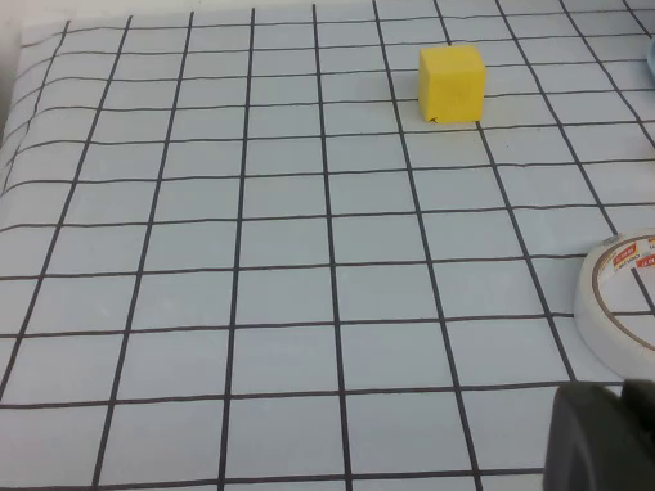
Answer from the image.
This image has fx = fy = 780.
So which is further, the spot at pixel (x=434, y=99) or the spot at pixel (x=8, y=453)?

spot at pixel (x=434, y=99)

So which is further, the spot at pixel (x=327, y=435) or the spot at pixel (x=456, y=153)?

spot at pixel (x=456, y=153)

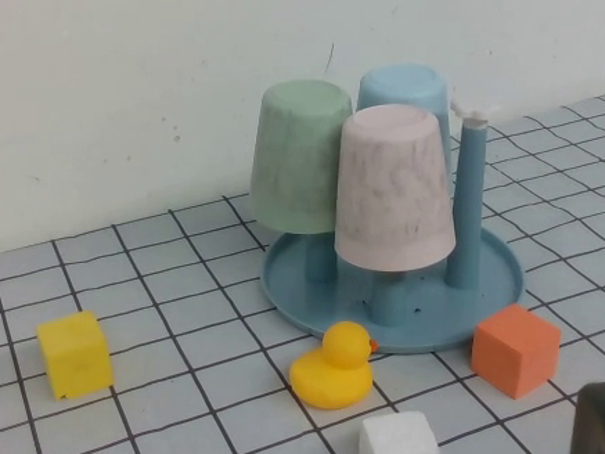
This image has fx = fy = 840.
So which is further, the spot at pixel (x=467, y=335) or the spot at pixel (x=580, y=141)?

spot at pixel (x=580, y=141)

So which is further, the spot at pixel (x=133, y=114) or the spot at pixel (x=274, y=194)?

spot at pixel (x=133, y=114)

